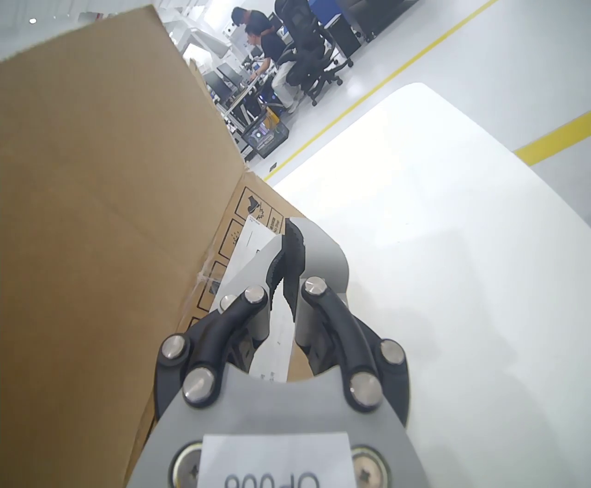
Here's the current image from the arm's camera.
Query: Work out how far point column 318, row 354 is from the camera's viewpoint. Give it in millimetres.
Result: 87 mm
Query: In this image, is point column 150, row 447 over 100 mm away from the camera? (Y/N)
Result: N
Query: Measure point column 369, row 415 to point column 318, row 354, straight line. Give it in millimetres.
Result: 31 mm
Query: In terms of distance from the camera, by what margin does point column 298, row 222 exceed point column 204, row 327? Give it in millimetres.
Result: 39 mm
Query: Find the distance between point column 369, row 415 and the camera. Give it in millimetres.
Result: 57 mm
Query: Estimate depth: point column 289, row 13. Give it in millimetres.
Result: 2192 mm
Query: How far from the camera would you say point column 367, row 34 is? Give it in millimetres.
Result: 2413 mm
